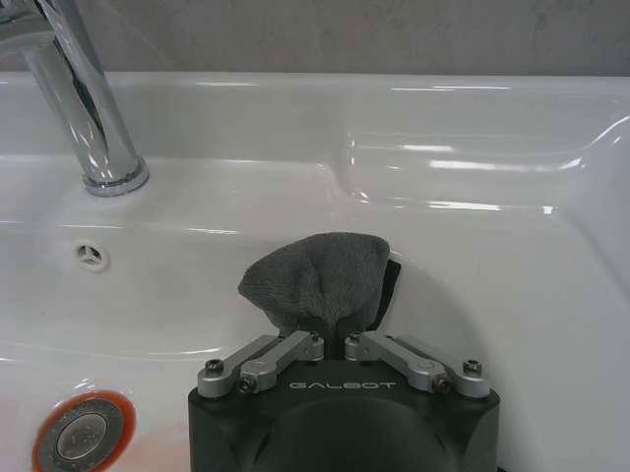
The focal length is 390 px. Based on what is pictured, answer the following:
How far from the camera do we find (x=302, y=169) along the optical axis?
32.7 cm

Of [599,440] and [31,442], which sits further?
[31,442]

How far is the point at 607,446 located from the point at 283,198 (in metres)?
0.239

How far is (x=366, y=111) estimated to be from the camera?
0.991 feet

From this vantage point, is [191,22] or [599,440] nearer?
[599,440]

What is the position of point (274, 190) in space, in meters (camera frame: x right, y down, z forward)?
(-0.028, -0.039, 0.310)

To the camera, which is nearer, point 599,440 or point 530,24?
point 599,440

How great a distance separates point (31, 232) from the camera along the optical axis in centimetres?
28.9

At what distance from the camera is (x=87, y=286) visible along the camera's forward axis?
0.999ft

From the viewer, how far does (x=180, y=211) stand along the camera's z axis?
0.960 feet

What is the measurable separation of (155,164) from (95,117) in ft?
0.234

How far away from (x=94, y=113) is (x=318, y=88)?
0.164 m

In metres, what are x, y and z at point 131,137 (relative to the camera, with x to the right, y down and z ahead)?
(-0.155, -0.089, 0.334)

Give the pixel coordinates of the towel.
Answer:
(320, 276)

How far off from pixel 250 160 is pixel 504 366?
0.246 metres

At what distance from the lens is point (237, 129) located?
32.3 centimetres

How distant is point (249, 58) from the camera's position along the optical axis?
1.017 ft

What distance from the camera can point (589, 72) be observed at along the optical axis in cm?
29.3
